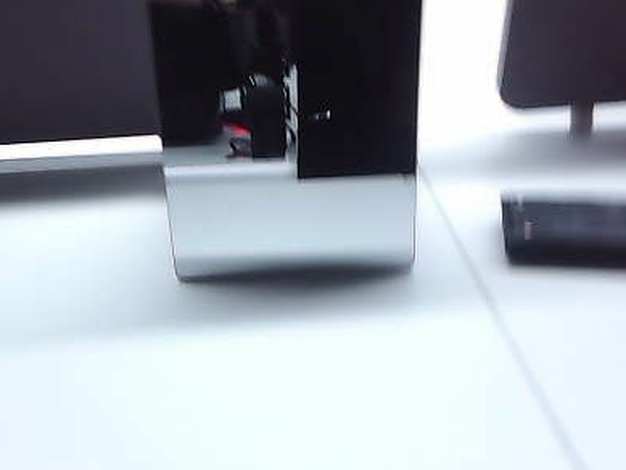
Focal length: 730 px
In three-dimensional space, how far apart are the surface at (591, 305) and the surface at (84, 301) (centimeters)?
Roughly 39.7 centimeters in a straight line.
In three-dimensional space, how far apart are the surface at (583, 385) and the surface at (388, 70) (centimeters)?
Roughly 25.4 centimeters in a straight line.
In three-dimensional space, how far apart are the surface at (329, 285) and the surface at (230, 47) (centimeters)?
Roughly 20.5 centimeters in a straight line.
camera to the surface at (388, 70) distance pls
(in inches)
Maybe 21.2 inches.
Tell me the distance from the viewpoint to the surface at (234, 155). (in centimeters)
I'd say 55.4 centimeters.
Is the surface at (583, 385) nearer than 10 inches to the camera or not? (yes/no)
no
